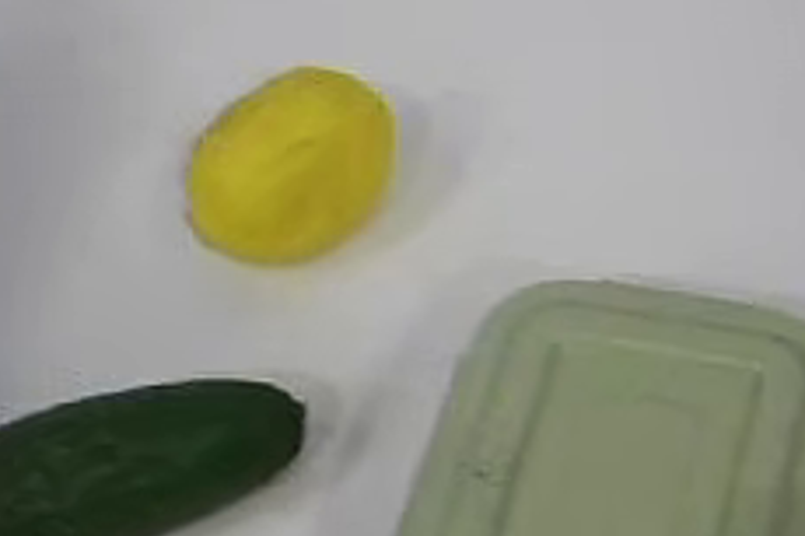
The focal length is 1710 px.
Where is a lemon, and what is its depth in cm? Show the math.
Position in the image: (295, 166)
Endpoints: (190, 164), (393, 164)
Span in pixels = 393 - 190 = 203 px
Real span ≈ 5.9 cm
Distance from the camera = focal length · real span / span in pixels = 1710 · 5.9 / 203 = 49.7 cm
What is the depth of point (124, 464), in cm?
44.9
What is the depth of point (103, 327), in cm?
51.9
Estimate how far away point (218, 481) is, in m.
0.457
